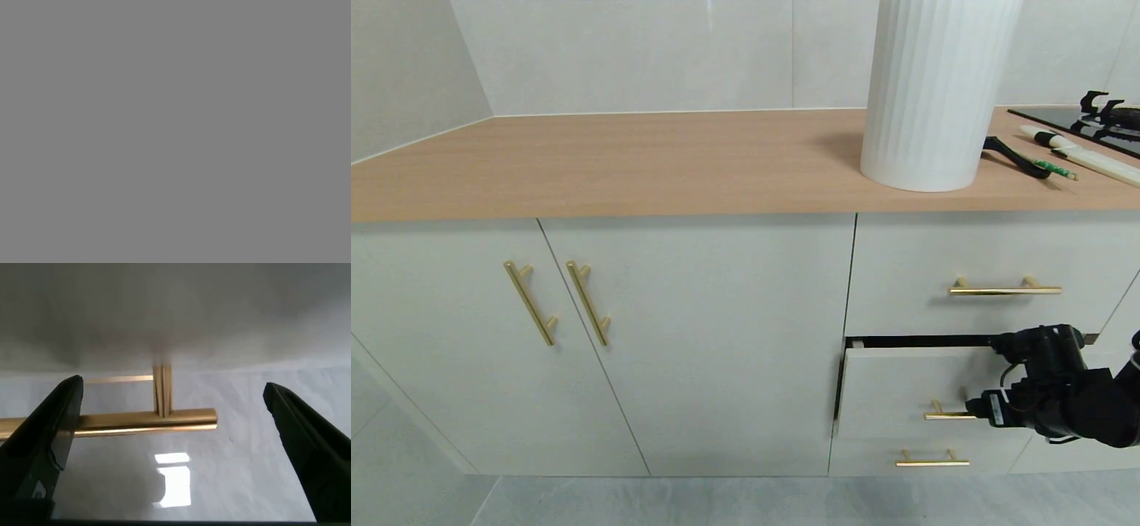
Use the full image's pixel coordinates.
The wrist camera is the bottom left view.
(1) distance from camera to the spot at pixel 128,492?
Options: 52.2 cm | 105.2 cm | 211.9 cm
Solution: 52.2 cm
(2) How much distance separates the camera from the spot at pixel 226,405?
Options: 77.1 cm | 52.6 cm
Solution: 52.6 cm
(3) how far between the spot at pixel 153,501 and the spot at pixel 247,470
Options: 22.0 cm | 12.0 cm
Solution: 22.0 cm
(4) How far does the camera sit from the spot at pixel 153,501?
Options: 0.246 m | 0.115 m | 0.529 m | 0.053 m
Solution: 0.529 m
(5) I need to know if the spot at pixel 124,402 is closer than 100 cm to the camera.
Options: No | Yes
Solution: Yes
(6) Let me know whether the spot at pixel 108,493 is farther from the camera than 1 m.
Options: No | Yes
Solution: No
